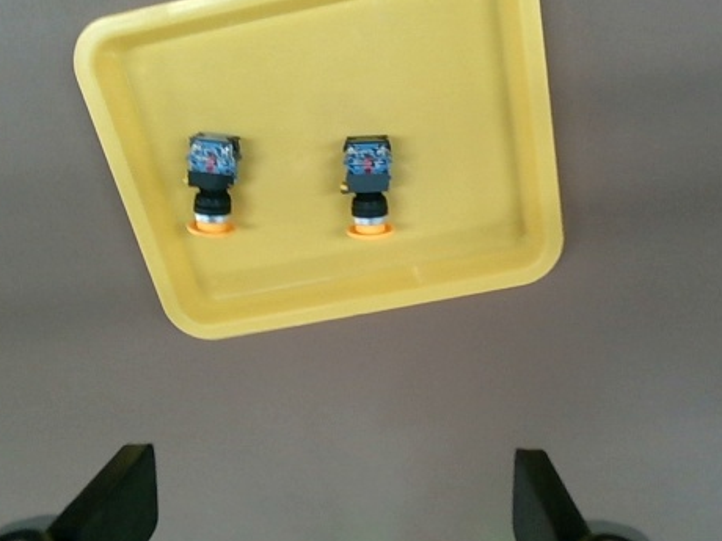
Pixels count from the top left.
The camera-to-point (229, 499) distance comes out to 640 millimeters.
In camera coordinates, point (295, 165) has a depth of 488 millimeters.
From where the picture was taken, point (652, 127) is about 463 millimeters away.
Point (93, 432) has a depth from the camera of 610 millimeters.
